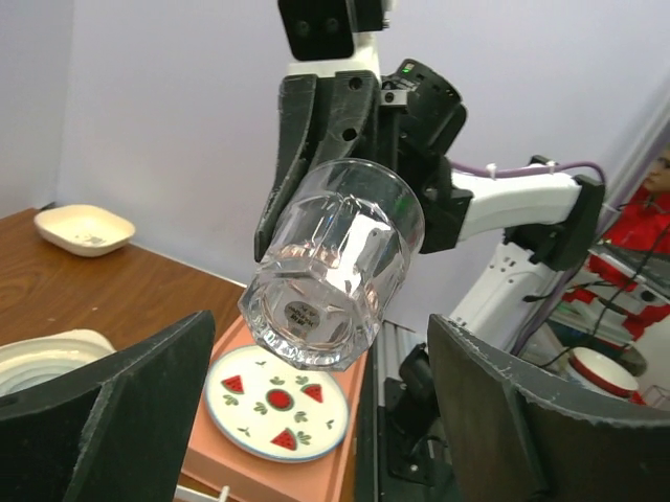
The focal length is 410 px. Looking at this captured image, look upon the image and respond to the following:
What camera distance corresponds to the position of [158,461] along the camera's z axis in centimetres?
10.1

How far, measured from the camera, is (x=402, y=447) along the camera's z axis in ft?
1.989

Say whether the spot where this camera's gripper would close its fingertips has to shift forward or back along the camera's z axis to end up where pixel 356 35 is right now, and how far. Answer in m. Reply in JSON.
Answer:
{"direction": "forward", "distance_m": 0.094}

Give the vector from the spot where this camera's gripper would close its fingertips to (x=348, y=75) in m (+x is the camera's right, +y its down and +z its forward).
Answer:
(0.012, -0.125, 0.079)

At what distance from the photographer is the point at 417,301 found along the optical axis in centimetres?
90.3

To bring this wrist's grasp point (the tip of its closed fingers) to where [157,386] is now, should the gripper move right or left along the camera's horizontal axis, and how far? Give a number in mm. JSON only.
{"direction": "left", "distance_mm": 38}

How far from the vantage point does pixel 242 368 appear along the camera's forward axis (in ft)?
1.975

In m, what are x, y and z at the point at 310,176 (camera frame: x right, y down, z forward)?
(-0.014, -0.036, 0.187)

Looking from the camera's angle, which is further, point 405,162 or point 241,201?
point 241,201

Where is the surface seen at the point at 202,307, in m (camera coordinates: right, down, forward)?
(-0.249, 0.096, 0.729)

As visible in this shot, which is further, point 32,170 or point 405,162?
point 32,170

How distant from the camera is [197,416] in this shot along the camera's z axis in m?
0.509

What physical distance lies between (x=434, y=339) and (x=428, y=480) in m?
0.534

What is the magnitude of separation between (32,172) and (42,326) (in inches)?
14.75

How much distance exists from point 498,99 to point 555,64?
0.106 m

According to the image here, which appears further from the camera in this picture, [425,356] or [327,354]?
[425,356]

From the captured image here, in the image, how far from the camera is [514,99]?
72.5cm

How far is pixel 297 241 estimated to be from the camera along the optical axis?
14.9 centimetres

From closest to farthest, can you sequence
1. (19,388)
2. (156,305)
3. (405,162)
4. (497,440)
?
(497,440) < (405,162) < (19,388) < (156,305)

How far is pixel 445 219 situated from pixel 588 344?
1132 millimetres

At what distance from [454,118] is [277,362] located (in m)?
0.471

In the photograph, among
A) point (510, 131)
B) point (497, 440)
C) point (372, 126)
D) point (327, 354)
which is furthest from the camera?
point (510, 131)

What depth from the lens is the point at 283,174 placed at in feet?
0.664

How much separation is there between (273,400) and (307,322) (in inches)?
18.63

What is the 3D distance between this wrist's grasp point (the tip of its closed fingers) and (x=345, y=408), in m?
0.493

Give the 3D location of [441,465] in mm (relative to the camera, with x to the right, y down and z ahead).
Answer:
(148, 316, 604)

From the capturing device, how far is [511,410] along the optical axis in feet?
0.250
